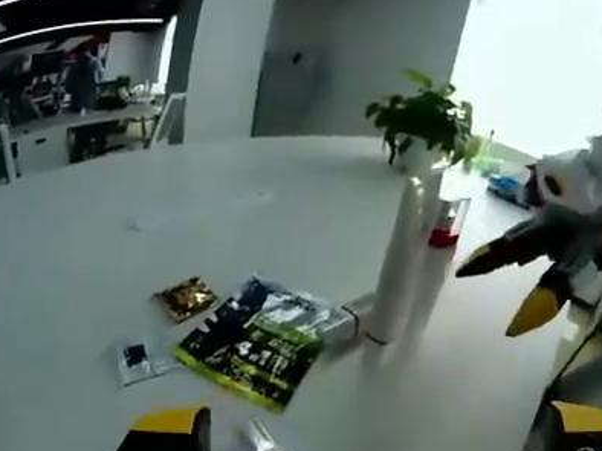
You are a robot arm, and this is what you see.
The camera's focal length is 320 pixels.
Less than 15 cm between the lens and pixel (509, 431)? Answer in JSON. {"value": false}
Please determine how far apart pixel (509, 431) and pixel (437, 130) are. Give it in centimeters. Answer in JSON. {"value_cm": 90}
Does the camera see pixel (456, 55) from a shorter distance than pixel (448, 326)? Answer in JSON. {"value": false}
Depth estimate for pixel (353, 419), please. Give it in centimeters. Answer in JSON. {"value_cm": 23}
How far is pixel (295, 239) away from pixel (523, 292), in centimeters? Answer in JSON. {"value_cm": 38}
